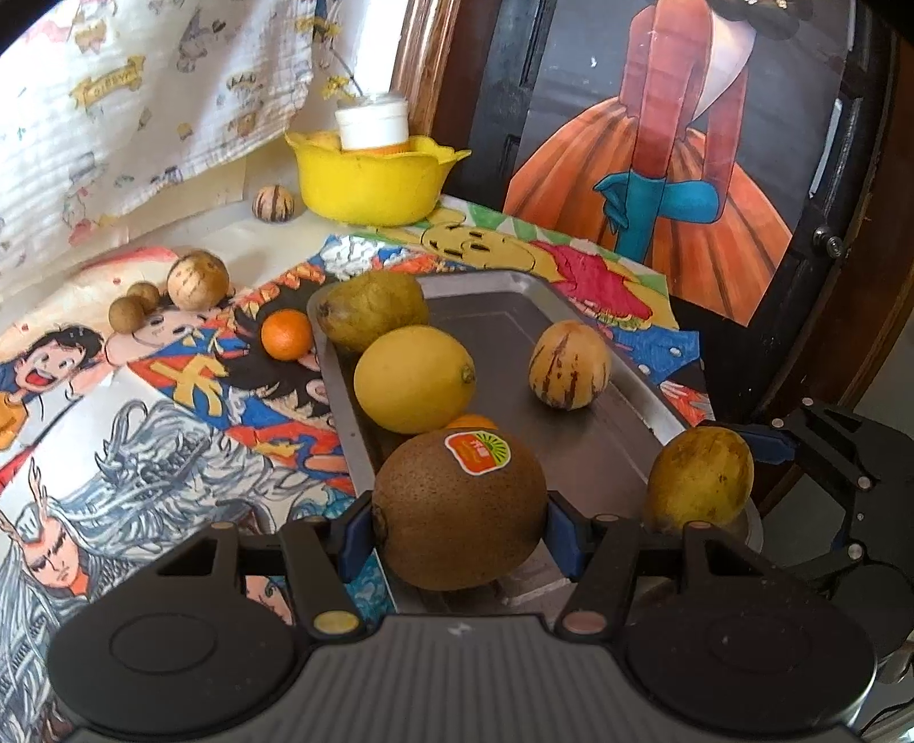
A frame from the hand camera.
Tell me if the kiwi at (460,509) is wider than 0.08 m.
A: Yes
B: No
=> B: No
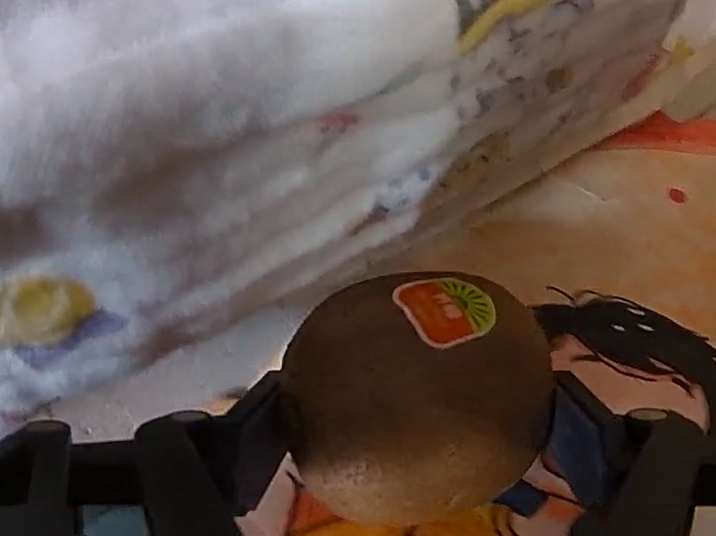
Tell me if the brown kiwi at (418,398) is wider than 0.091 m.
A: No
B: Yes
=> A: No
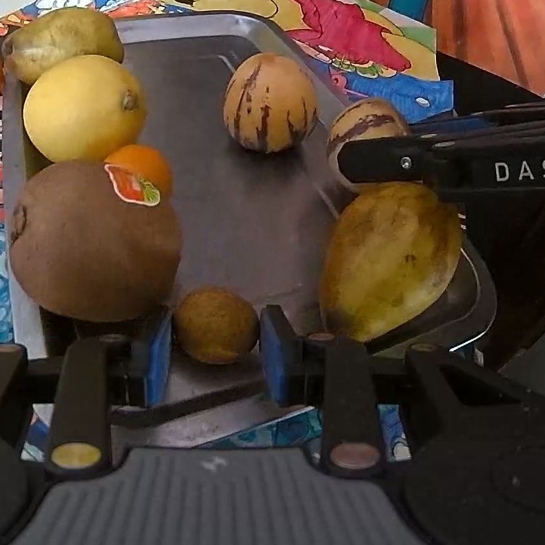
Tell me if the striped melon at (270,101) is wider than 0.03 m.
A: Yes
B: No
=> A: Yes
